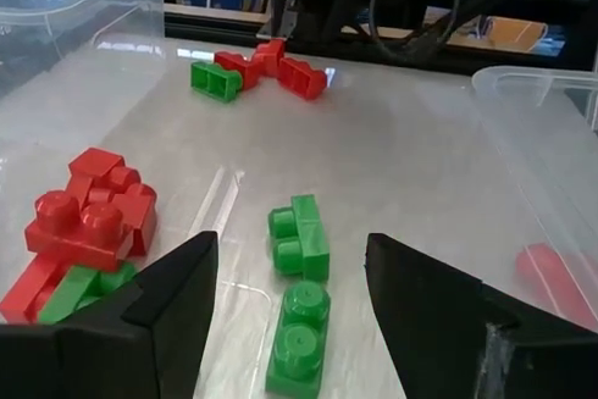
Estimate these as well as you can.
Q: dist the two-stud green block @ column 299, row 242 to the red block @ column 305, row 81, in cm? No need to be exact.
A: 28
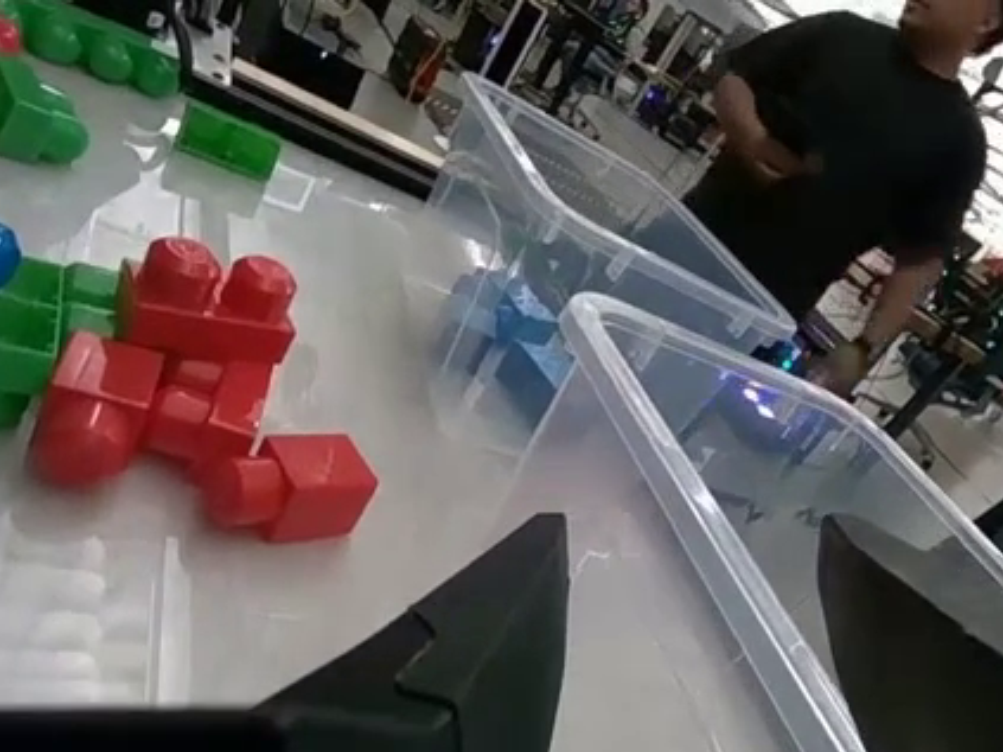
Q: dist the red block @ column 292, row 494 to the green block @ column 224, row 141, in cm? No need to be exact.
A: 38
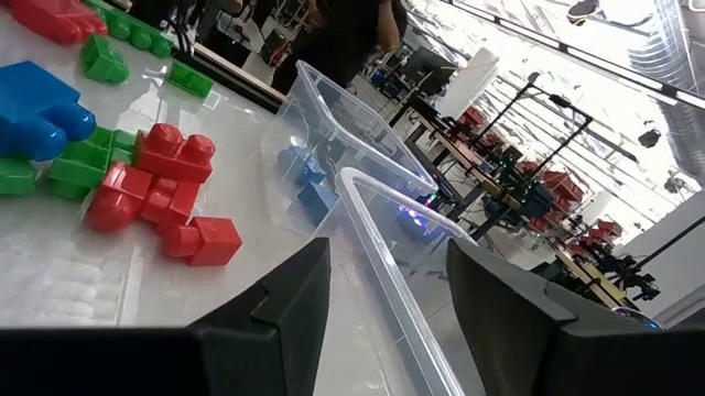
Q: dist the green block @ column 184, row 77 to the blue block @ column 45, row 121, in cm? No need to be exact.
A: 36
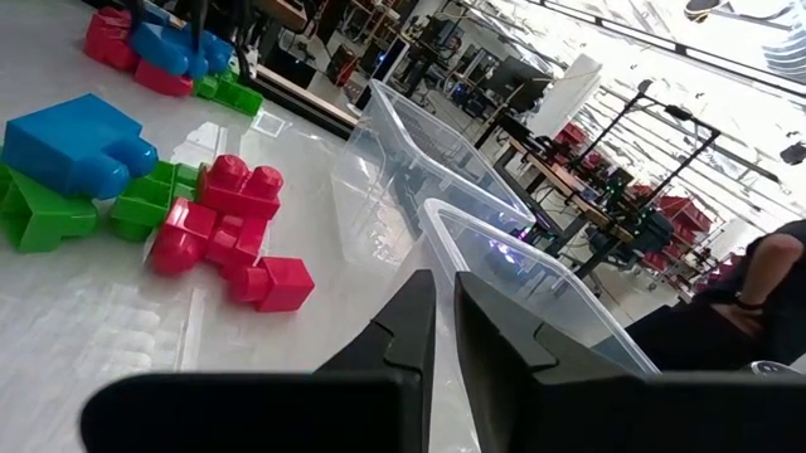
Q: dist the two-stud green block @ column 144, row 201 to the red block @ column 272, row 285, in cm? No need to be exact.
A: 11
